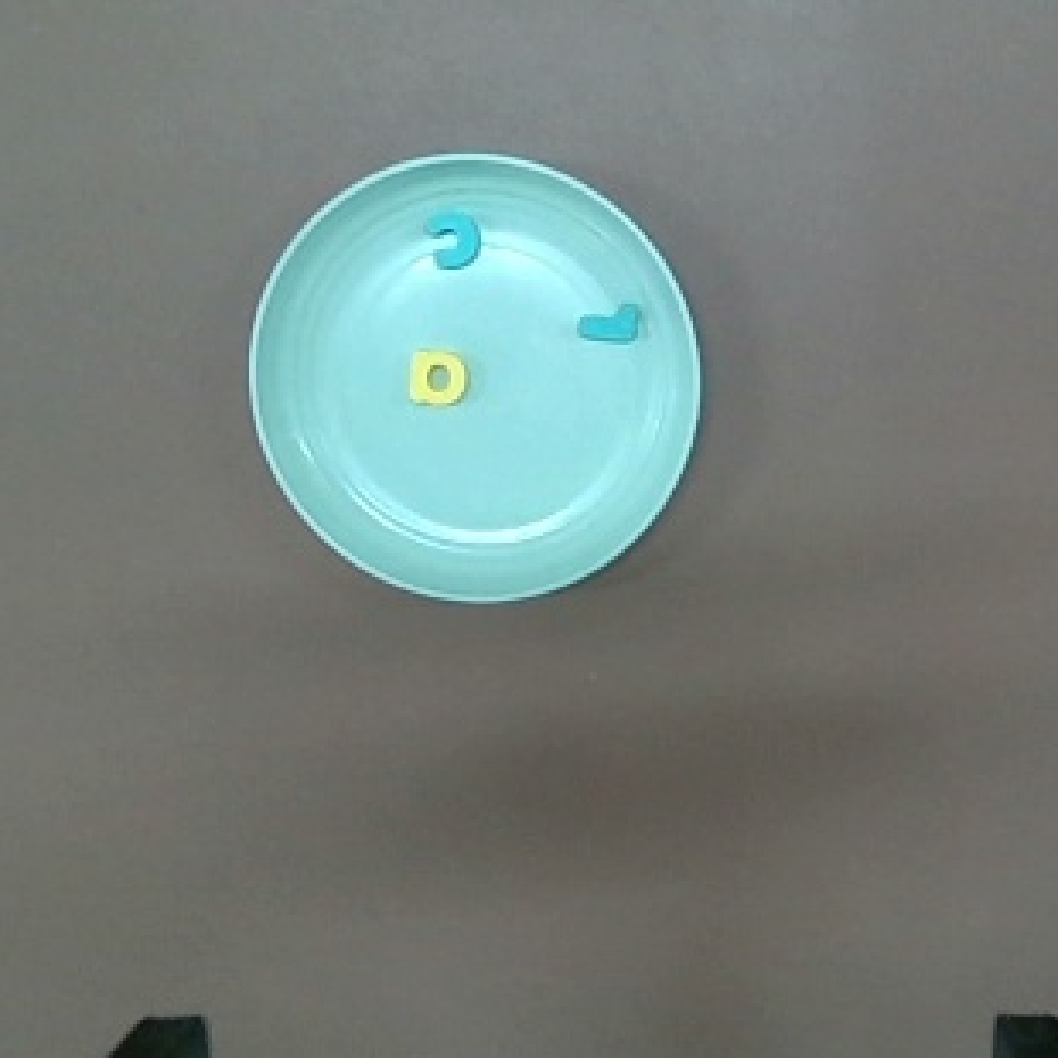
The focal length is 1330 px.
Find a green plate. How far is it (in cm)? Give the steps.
Location: (527, 510)
Opposite edges: (250, 378), (701, 378)
Apparent size = 701 − 250 = 451 px
True size ≈ 19.8 cm
Depth = focal length × true size ÷ apparent size = 1330 × 19.8 ÷ 451 = 58.4 cm
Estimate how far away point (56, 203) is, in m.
0.581
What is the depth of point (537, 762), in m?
0.647
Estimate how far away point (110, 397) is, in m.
0.600
